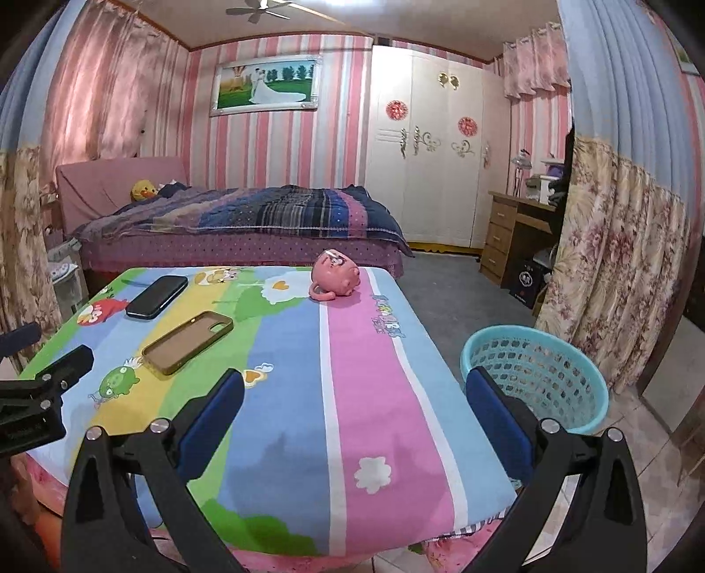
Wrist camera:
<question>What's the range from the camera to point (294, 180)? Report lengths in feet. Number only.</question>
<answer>9.6</answer>
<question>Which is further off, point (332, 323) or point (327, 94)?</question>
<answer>point (327, 94)</answer>
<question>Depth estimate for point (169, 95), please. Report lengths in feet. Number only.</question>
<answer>6.6</answer>
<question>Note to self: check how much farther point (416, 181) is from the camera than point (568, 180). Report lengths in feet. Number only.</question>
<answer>4.6</answer>
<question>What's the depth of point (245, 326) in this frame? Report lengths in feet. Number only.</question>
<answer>1.3</answer>
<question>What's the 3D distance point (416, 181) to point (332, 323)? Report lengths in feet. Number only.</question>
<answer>7.9</answer>
